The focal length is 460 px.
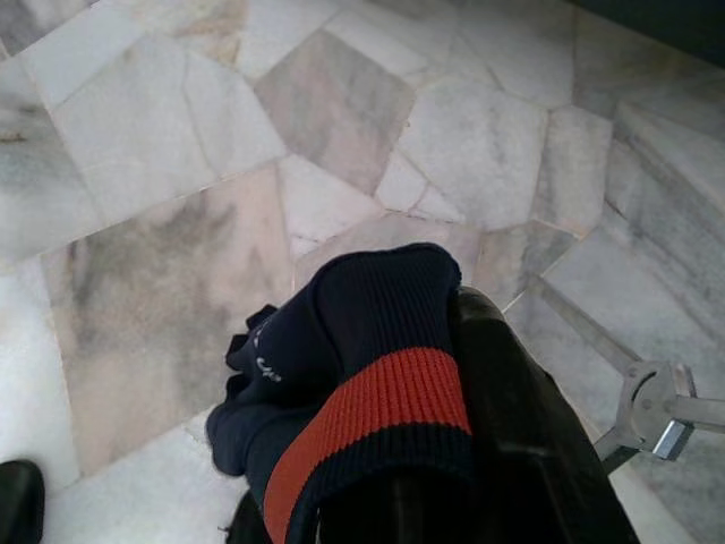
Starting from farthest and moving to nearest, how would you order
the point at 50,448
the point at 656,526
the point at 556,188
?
the point at 556,188 > the point at 656,526 > the point at 50,448

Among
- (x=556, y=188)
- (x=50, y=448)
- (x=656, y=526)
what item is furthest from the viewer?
(x=556, y=188)

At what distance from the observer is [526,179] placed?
825mm

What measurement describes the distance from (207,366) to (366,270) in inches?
24.18

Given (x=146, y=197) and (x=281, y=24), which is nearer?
(x=146, y=197)

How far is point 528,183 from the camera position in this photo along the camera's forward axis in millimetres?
824

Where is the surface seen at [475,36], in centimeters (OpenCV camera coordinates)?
(22.2, -45.6, 90.9)

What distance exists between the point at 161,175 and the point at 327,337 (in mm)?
729

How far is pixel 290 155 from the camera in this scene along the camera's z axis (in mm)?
761

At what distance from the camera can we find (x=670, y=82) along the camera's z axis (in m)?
0.954

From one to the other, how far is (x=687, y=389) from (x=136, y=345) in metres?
0.638

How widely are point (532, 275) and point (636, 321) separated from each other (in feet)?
0.655

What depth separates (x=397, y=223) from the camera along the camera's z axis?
2.470 ft

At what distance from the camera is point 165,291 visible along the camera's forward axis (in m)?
0.657

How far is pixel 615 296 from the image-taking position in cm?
78.8

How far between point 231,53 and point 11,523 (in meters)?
0.753

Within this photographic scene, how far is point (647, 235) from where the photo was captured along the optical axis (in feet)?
2.756

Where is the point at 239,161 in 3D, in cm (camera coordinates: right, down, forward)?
(-20.2, -16.9, 74.3)

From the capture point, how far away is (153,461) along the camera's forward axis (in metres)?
0.590

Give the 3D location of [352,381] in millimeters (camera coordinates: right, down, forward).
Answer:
(-2, 16, 63)

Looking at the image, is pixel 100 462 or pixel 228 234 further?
pixel 228 234

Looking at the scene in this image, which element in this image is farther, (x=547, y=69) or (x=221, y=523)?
(x=547, y=69)

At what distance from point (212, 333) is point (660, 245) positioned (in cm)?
79.9
